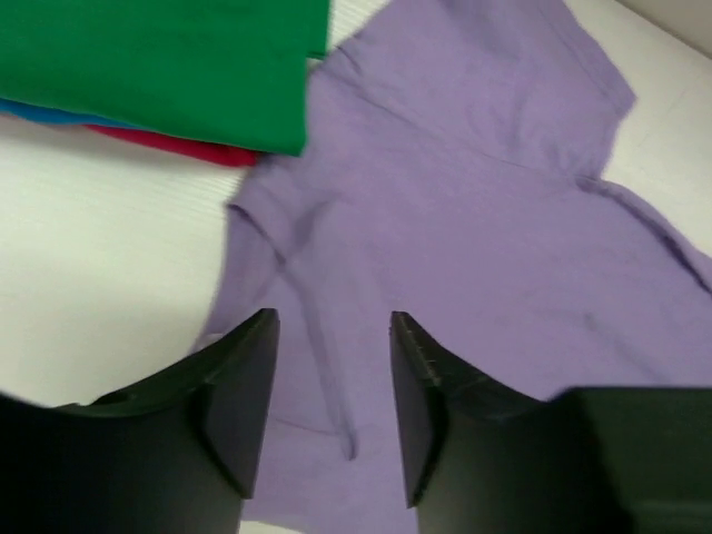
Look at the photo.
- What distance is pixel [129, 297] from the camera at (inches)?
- 11.2 inches
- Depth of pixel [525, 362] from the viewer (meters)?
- 0.355 meters
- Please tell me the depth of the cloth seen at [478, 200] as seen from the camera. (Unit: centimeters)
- 33.8 centimeters
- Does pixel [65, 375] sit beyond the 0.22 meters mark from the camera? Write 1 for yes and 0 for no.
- 1
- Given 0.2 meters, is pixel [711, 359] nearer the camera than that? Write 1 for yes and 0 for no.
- 0
